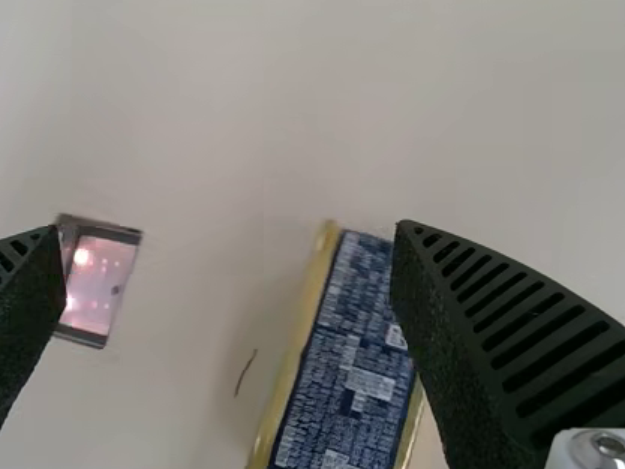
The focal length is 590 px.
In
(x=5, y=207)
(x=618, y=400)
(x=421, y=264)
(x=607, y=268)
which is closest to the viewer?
(x=618, y=400)

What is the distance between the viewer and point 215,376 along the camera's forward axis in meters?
0.258

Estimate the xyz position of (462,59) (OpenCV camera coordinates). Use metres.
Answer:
(0.073, -0.086, 0.293)

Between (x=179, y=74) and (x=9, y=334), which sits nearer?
(x=9, y=334)

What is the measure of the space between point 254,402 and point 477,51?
0.651ft

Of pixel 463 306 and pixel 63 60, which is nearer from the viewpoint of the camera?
pixel 463 306

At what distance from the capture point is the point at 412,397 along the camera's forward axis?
0.199 m

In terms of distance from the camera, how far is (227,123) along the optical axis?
0.978 ft

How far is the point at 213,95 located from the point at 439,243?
213 mm

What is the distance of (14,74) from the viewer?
33.2 cm

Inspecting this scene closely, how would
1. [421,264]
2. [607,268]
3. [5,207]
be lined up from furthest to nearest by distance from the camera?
[5,207] → [607,268] → [421,264]

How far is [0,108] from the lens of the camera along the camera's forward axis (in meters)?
0.326

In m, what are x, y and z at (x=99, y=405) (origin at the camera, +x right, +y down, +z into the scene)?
(-0.099, 0.079, 0.262)

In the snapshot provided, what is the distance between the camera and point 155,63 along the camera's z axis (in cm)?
31.8

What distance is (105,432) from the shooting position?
25.8cm

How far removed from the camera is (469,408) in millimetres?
92

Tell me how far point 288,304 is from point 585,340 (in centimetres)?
17.7

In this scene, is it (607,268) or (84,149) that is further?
(84,149)

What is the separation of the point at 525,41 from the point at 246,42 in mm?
140

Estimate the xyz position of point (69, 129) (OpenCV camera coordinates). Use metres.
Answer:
(-0.135, -0.058, 0.313)

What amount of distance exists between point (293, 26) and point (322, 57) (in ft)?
0.087

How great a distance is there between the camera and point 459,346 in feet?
0.317

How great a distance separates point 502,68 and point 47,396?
269 millimetres
